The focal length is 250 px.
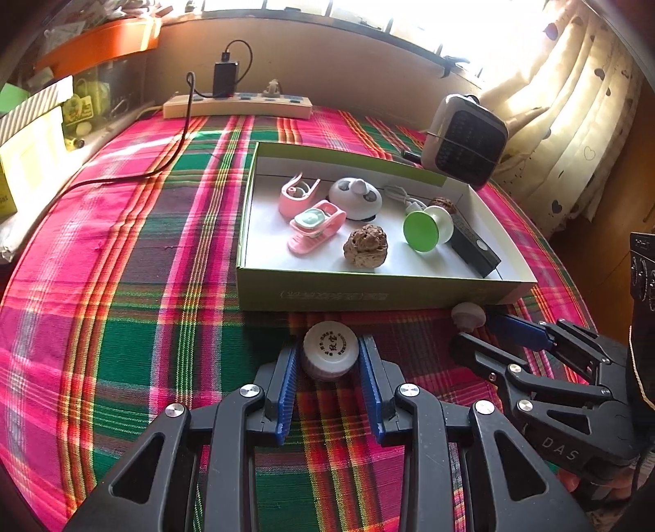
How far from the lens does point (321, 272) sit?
0.368 ft

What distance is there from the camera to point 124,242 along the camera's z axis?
13.7 centimetres

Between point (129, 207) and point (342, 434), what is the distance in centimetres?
22.6

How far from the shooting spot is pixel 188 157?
8.53 inches

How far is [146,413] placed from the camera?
8.5cm

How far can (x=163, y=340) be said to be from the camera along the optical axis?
0.361 ft

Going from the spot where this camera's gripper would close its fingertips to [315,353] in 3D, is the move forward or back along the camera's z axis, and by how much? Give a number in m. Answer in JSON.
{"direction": "back", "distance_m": 0.021}

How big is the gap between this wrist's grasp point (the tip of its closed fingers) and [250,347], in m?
0.040

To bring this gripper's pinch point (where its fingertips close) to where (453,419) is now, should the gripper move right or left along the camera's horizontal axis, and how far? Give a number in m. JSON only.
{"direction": "right", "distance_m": 0.041}

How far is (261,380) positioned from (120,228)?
0.535 feet

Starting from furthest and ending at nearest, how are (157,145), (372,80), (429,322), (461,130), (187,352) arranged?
(372,80) > (461,130) > (157,145) > (429,322) > (187,352)

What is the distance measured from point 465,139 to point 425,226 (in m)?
0.202

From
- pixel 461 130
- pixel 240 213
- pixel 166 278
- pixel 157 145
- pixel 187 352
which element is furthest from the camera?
pixel 461 130

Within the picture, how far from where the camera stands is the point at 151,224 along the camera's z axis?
0.153m

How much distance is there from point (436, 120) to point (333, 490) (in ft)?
1.276

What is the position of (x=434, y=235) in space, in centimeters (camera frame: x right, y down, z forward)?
(8.2, -3.3, 18.0)

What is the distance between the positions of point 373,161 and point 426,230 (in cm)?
9.0

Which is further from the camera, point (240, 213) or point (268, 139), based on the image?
point (268, 139)

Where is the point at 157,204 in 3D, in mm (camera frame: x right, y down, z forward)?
(-139, -61, 167)

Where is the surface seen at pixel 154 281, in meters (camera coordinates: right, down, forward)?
(-0.106, 0.002, 0.128)

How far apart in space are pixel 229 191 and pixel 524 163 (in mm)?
841

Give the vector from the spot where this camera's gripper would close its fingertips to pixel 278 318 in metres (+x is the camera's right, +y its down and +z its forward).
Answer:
(-0.027, -0.012, 0.005)

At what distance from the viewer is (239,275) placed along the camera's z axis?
0.105m

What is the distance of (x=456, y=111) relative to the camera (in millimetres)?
243

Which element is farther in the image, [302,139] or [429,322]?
[302,139]

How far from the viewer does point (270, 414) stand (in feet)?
0.231
